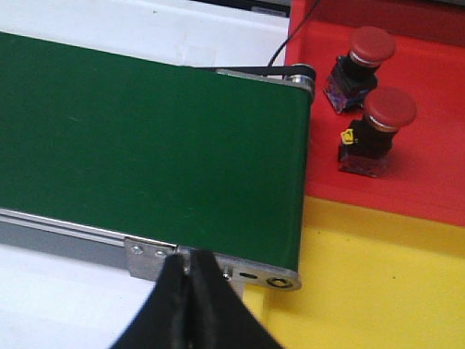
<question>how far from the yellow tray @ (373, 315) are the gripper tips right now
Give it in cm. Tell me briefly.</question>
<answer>26.8 centimetres away.</answer>
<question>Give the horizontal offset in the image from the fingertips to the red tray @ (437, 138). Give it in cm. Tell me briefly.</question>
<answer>Roughly 22.8 centimetres right for the red tray @ (437, 138).</answer>
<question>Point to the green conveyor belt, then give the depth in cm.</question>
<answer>(88, 130), 32.9 centimetres</answer>
